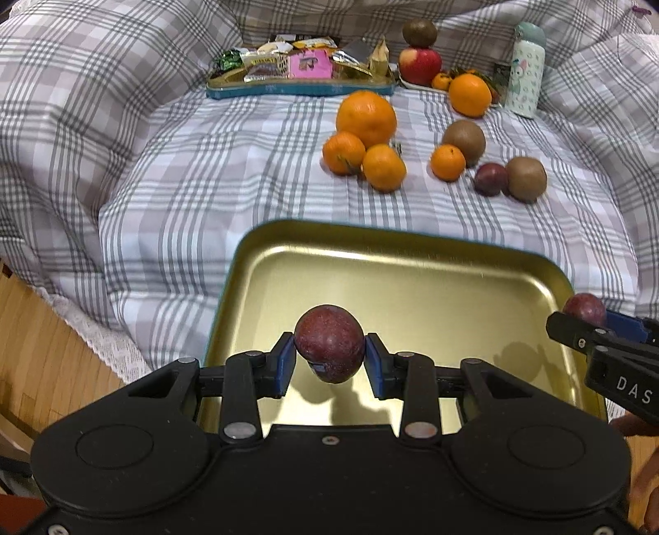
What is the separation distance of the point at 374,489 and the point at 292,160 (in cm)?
31.7

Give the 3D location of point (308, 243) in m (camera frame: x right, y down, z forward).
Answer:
(-0.020, -0.021, 0.264)

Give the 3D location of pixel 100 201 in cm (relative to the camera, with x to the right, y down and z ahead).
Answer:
(-29.0, -8.3, 29.9)

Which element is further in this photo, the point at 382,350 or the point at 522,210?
the point at 522,210

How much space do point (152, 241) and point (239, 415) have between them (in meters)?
0.252

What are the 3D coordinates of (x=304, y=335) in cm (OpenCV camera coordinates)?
(-1.2, 3.0, 13.5)

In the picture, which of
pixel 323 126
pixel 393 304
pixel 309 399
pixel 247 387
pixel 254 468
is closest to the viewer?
pixel 254 468

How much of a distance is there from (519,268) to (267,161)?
0.280 meters

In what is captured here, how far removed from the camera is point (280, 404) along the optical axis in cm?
19.3

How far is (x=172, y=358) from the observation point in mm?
218

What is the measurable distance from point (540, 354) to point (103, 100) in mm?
555

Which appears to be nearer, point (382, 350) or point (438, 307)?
point (382, 350)

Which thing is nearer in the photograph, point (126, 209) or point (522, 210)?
point (126, 209)

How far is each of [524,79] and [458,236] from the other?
407 millimetres

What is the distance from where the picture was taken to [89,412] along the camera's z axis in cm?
5.2

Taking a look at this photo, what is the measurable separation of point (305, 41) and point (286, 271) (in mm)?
476

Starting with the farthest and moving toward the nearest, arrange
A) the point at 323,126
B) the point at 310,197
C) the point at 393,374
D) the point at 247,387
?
1. the point at 323,126
2. the point at 310,197
3. the point at 393,374
4. the point at 247,387

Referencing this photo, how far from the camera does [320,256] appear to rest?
0.863 ft

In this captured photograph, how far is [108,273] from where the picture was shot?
264mm

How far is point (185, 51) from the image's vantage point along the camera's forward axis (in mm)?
365

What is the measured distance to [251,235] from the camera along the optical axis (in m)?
0.233

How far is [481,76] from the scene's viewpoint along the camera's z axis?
39.3 centimetres

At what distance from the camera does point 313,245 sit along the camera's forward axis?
0.265 m
